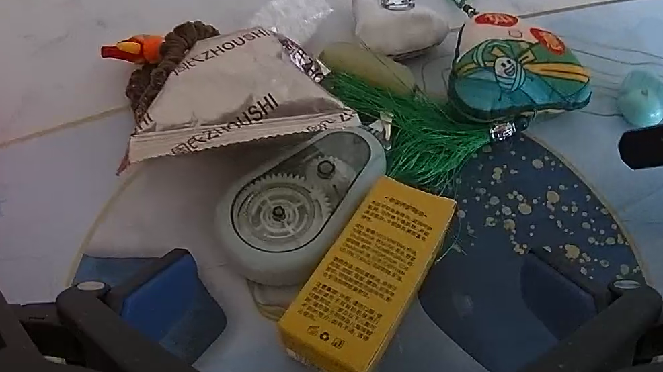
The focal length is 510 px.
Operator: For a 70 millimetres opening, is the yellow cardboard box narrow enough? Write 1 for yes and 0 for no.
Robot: 1
